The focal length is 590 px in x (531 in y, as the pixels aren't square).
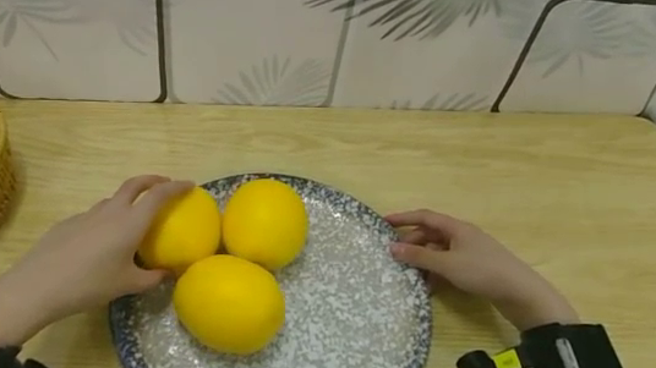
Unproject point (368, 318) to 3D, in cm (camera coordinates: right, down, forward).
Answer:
(3.2, 12.7, 53.1)

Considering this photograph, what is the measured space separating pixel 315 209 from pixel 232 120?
163 millimetres

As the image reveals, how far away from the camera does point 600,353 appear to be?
457mm

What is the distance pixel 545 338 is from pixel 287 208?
222mm

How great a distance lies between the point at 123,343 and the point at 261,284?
12.3 centimetres

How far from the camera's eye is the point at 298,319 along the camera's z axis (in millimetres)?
519

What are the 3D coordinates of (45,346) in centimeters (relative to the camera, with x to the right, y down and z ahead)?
(-23.2, 14.8, 47.5)

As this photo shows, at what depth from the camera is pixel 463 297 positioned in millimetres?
564

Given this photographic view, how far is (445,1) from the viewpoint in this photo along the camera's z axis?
597 mm

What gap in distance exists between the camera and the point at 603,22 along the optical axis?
631 mm

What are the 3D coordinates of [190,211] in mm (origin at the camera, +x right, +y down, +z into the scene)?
(-115, 26, 485)

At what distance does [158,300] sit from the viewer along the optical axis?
505 mm

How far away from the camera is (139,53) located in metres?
0.600

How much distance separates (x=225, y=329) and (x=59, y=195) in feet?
0.802

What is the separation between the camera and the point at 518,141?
0.714 meters

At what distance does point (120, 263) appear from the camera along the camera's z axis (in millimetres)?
420
